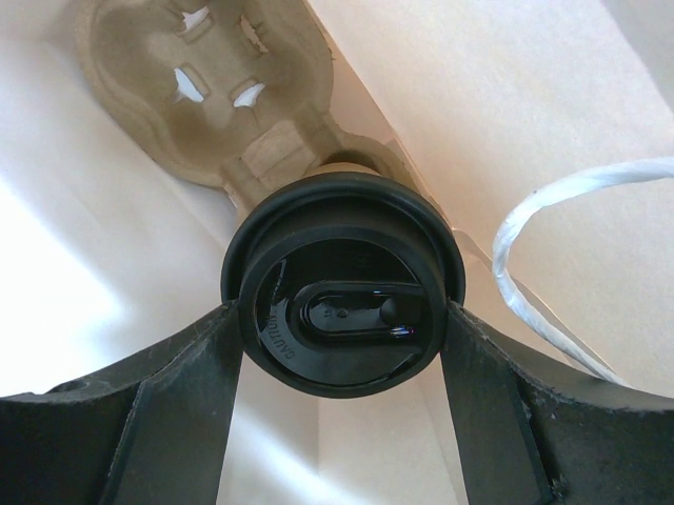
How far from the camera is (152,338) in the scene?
25.2cm

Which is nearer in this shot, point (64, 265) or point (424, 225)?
point (424, 225)

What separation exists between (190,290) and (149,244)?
1.49 inches

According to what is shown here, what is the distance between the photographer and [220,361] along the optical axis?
115 mm

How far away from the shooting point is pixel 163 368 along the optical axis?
0.281ft

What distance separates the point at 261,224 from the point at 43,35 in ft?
0.606

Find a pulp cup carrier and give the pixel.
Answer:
[212, 95]

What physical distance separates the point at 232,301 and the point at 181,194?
14.8 centimetres

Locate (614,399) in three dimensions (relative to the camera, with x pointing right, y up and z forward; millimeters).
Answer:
(44, -23, 67)

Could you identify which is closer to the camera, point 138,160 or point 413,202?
point 413,202

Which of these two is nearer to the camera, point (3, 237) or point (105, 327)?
point (3, 237)

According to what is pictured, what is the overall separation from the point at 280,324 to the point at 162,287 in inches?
5.86

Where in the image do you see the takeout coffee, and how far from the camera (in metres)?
[342, 305], 0.136 metres

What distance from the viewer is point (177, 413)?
8.7cm

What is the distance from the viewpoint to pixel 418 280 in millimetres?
127

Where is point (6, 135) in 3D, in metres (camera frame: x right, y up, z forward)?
(-0.173, 0.063, 0.209)

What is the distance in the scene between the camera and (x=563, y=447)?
6.3 cm

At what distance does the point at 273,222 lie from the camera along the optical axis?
13.4 cm

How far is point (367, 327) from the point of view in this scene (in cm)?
14.0
